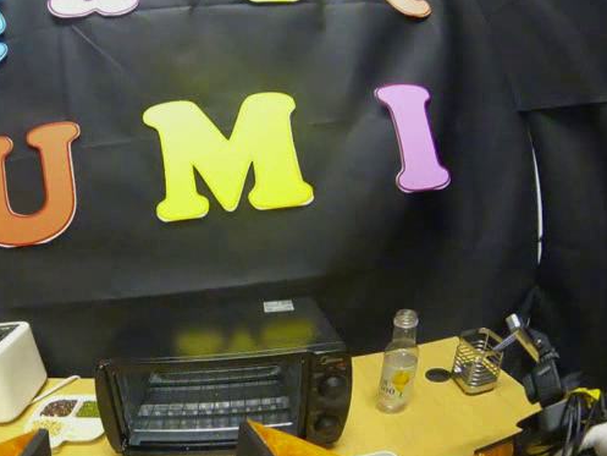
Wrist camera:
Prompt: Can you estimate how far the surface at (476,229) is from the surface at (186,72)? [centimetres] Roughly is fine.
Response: About 80 cm.

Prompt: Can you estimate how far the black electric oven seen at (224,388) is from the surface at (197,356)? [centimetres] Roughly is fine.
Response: About 19 cm.

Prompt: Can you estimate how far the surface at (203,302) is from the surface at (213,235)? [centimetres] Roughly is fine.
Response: About 16 cm.

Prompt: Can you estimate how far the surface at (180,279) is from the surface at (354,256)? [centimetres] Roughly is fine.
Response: About 38 cm.

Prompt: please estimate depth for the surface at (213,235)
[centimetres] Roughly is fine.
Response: Close to 77 cm.

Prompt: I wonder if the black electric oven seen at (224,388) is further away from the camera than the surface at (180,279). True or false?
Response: False

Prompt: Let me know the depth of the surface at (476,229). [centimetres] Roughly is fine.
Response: It's roughly 94 cm from the lens.

